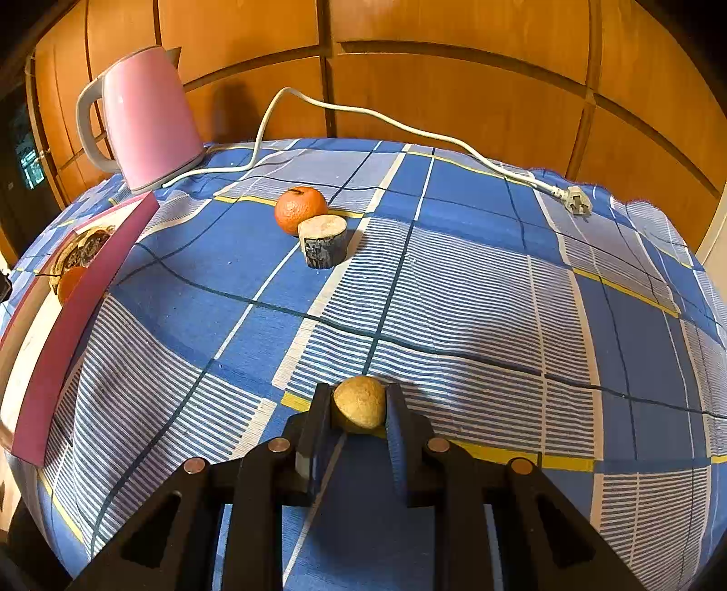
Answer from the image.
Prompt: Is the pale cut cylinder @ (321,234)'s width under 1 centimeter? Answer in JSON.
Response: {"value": false}

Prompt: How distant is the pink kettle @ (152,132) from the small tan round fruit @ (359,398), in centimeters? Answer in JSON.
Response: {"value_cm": 42.7}

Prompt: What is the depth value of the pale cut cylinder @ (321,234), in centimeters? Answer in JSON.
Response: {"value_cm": 16.0}

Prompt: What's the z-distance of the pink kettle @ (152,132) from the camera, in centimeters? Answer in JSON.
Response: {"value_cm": 24.3}

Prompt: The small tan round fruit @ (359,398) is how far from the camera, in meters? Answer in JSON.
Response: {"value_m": 0.106}

